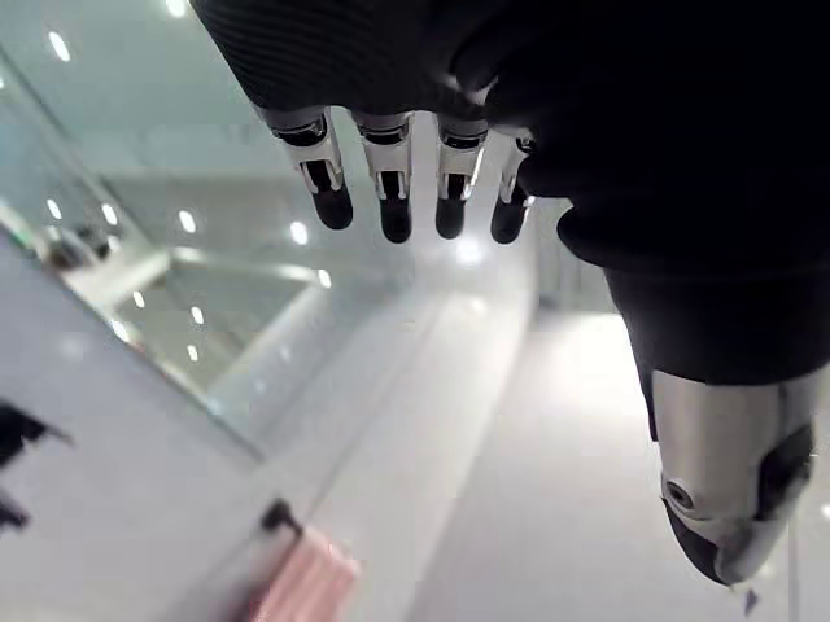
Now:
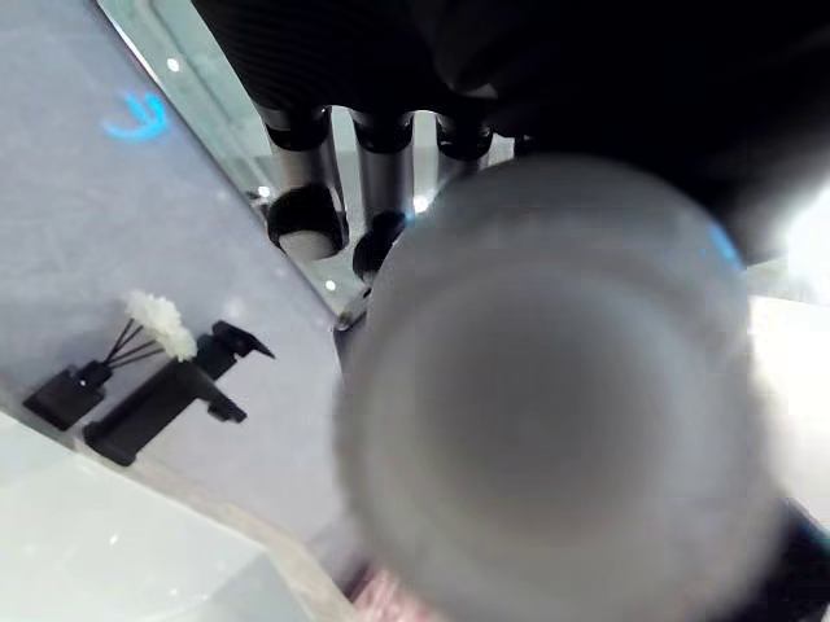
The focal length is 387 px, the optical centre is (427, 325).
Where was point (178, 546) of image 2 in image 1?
out of view
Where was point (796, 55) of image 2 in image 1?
on the gripper
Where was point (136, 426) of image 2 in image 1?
out of view
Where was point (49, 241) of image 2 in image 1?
out of view
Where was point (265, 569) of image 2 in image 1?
out of view
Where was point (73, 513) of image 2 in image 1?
out of view
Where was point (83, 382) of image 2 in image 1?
out of view
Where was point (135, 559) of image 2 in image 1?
out of view
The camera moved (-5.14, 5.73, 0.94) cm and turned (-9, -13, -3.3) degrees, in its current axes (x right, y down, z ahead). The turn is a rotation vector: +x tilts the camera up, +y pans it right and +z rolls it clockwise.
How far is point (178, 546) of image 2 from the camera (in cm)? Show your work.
Same point in image 1: out of view, so can't triangulate
Depth: about 38.9 cm
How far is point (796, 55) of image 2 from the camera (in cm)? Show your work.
Same point in image 1: it moves with the camera, so can't triangulate
Depth: about 4.0 cm
